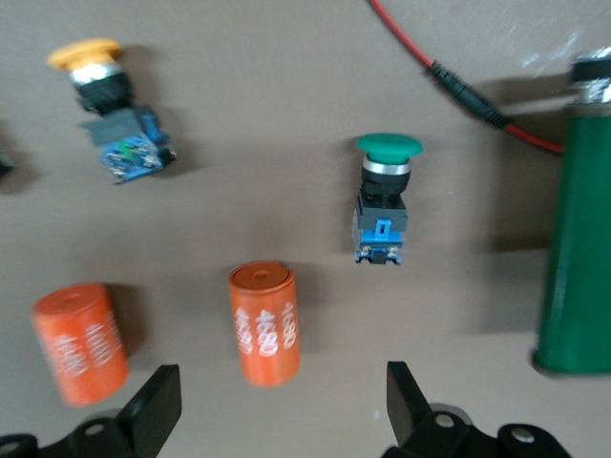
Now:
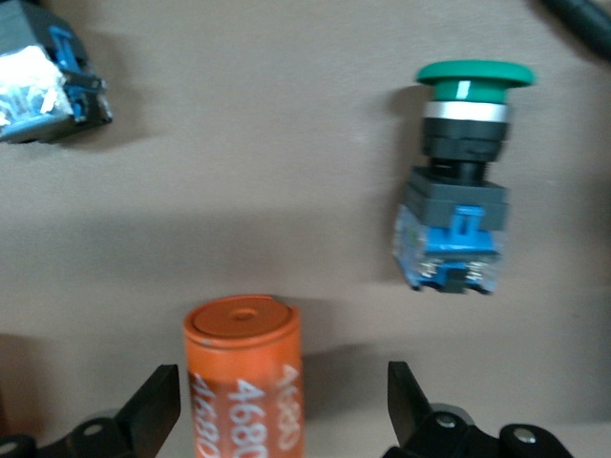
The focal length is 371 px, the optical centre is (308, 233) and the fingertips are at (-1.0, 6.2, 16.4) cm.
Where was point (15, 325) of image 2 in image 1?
[125, 280]
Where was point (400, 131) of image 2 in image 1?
[353, 163]
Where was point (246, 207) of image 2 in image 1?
[260, 209]
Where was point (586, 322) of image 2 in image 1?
[474, 275]
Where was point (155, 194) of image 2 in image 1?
[205, 202]
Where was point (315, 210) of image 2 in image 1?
[302, 211]
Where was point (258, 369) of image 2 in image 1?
[271, 305]
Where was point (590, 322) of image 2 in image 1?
[476, 275]
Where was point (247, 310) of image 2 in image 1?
[265, 271]
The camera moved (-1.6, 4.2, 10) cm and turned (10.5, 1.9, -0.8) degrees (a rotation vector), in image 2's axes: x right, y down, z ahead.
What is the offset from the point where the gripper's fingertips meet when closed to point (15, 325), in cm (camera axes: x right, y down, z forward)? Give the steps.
Same point in image 1: (125, 280)
Lens distortion: small
Without the rotation = (125, 280) rotated by (-10.5, -1.9, 0.8) degrees = (100, 350)
Shift in x = 100 - 15 = 85 px
Pixels from centre = 100 - 308 = -208 px
Depth = (focal length × move right - pixels from centre × move ahead) / shift = (371 × (-1.6) - (-208) × 10) / 85 = (-593.6 - (-2080)) / 85 = 1486.4 / 85 = 17.5 cm
Right of the camera ≈ -14.0 cm
Down from the camera ≈ 4.4 cm
Offset = (right, down, depth) - fingertips = (-14.0, 4.4, 17.5) - (-1.0, 6.2, 16.4) = (-13.0, -1.8, 1.1) cm
If I closed now, would that point be between the fingertips? no
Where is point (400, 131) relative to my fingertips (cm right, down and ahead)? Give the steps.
Same point in image 1: (353, 163)
Lens distortion: small
Without the rotation = (353, 163) rotated by (-10.5, -1.9, 0.8) degrees = (340, 232)
Shift in y = 232 - 131 = 101 px
Pixels from centre = 232 - 233 = -1 px
Depth = (focal length × move down - pixels from centre × move ahead) / shift = (371 × 4.2 - (-1) × 10) / 101 = (1558.2 - (-10)) / 101 = 1568.2 / 101 = 15.5 cm
Right of the camera = (x - centre x) × depth / focal length = (400 - 308) × 15.5 / 371 = 3.8 cm
Down from the camera = (y - centre y) × depth / focal length = (131 - 233) × 15.5 / 371 = -4.3 cm
Offset = (right, down, depth) - fingertips = (3.8, -4.3, 15.5) - (-1.0, 6.2, 16.4) = (4.8, -10.5, -0.9) cm
If I closed now, would that point be between the fingertips? no
